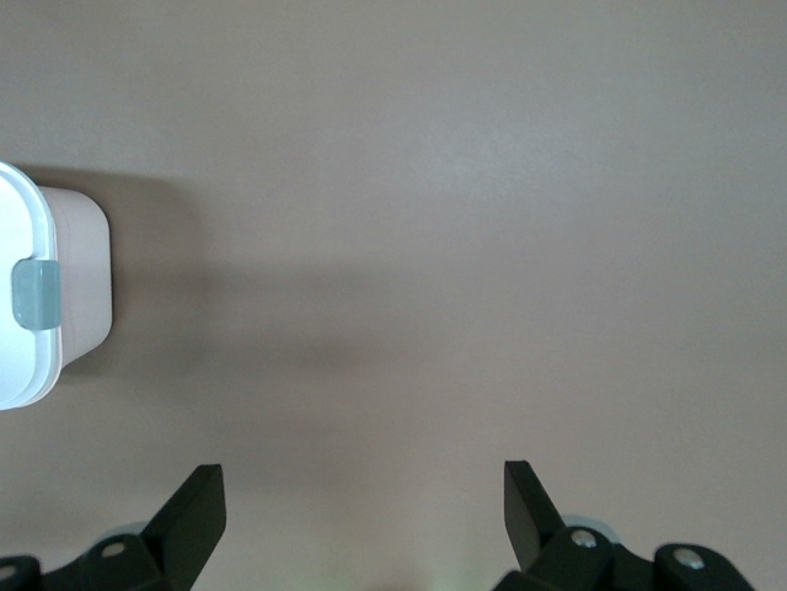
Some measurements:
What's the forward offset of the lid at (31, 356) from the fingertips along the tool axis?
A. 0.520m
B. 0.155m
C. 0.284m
C.
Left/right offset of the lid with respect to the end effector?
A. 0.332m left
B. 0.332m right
A.
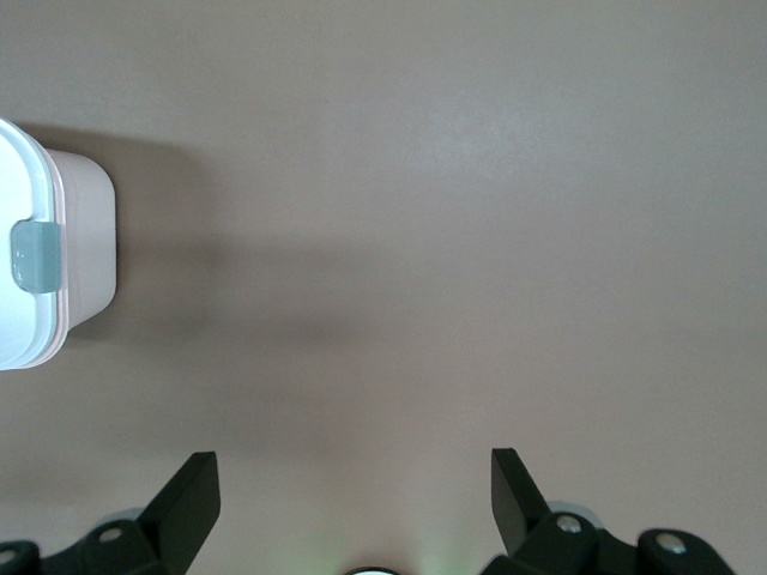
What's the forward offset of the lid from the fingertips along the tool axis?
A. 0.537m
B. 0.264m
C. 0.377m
B.
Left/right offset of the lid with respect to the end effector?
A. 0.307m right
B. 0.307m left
B.
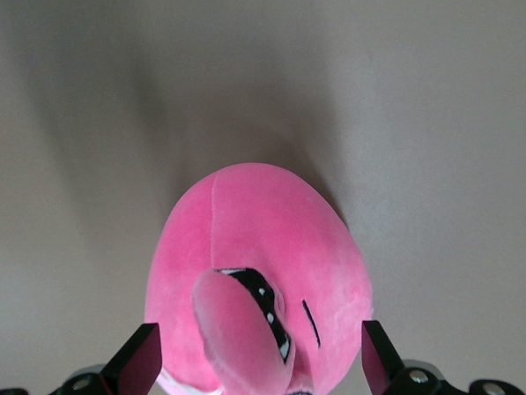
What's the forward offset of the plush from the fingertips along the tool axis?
0.010m
